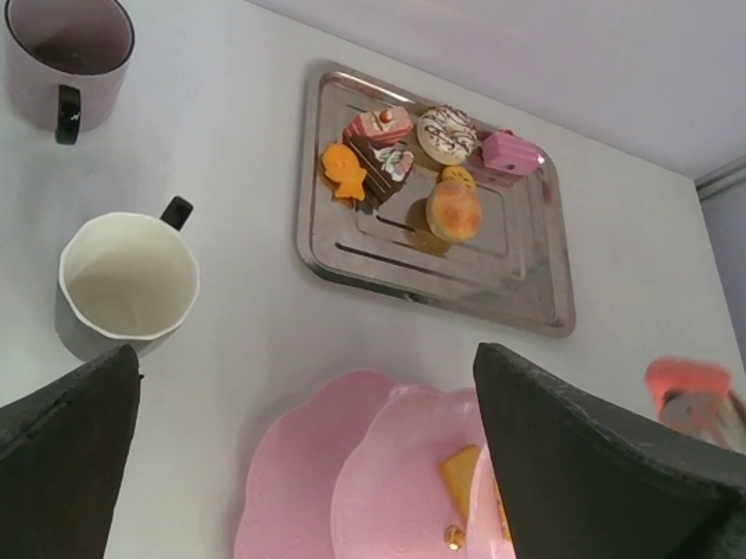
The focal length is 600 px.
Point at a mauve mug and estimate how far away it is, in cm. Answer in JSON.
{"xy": [71, 32], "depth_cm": 48.6}
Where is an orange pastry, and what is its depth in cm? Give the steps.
Location: (341, 164)
Endpoints: (333, 143), (357, 200)
Span in the image = √((357 − 333)² + (200 − 143)²) = 62 px
Actual span ≈ 6.3 cm
Distance from the camera = focal length × actual span ÷ span in the image = 600 × 6.3 ÷ 62 = 61.0 cm
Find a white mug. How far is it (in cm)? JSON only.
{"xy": [128, 272], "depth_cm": 42.7}
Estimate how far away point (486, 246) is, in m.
0.67
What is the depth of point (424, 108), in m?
0.69
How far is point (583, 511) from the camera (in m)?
0.09
